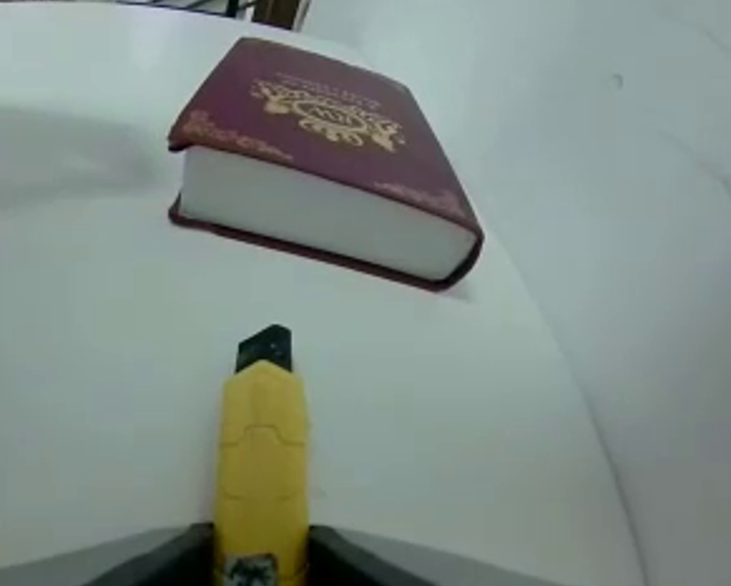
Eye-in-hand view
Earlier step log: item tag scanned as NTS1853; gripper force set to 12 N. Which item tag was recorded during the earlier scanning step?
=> The recorded item tag was NTS1853.
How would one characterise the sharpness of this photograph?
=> Somewhat soft and slightly blurred
What's the range from the camera to the spot at pixel (x=31, y=162) in millimeters? Roughly is fine.
=> 168 mm
How far would I have to move to get from the spot at pixel (x=31, y=162) to the knife @ (x=262, y=552) in a straight line in millimeters? Roughly is fine.
=> 245 mm
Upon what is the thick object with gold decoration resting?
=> On a white surface
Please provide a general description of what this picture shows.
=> The picture shows a thick maroon book with gold ornamentation on a white surface, with a yellow and black utility knife in the foreground between dark gripper fingers.
how far the spot at pixel (x=458, y=521) from the spot at pixel (x=91, y=232)
Give it in millimeters. Roughly is fine.
=> 211 mm
